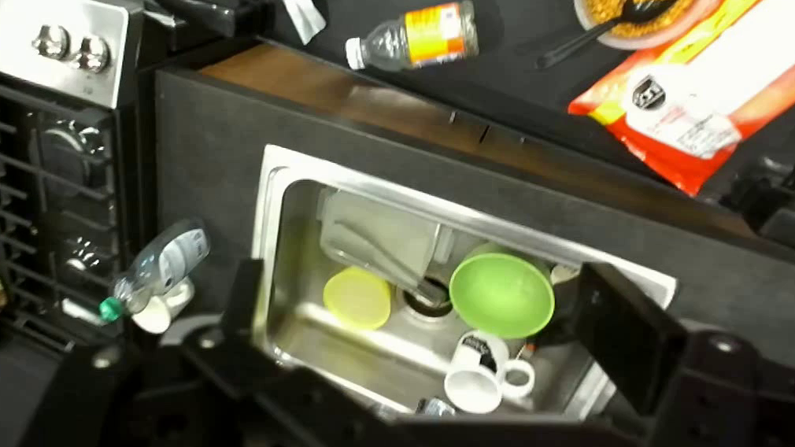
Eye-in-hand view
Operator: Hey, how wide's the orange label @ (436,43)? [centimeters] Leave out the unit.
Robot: 6.0
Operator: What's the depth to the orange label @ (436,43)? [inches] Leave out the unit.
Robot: 25.7
